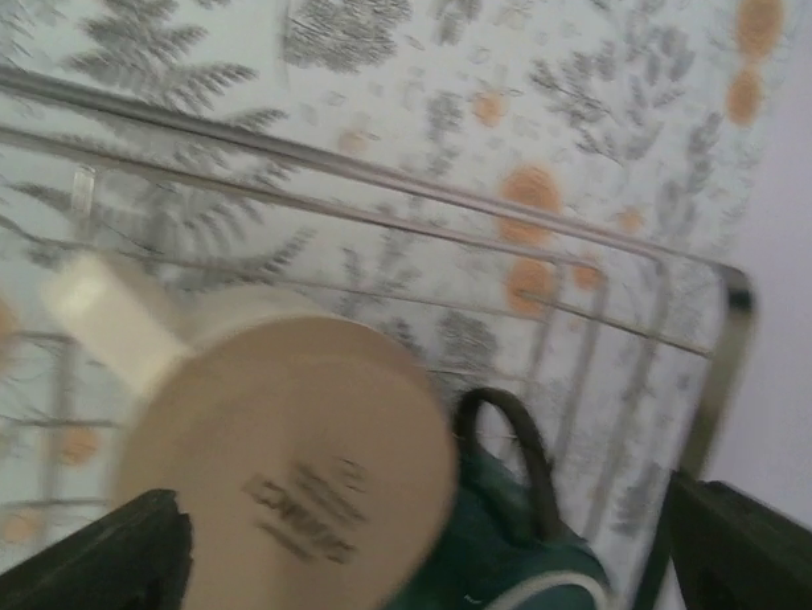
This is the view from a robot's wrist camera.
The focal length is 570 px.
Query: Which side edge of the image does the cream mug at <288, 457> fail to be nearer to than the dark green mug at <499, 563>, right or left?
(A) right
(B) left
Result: A
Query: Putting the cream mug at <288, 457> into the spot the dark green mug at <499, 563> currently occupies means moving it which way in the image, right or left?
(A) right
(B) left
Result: A
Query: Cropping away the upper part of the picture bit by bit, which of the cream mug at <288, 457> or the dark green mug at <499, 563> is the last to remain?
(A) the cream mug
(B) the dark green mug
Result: B
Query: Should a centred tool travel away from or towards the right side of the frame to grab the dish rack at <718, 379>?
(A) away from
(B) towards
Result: B
